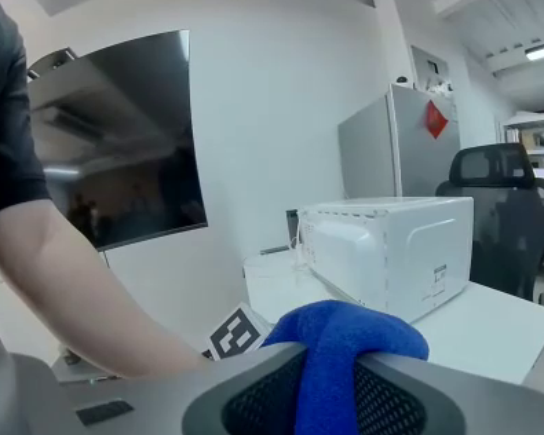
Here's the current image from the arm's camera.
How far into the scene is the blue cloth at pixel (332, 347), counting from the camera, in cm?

8.6 cm

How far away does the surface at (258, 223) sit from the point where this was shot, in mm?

1247 mm

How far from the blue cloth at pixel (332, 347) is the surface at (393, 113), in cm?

99.4 cm

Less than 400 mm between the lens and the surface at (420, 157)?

no

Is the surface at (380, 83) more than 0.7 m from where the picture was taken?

yes

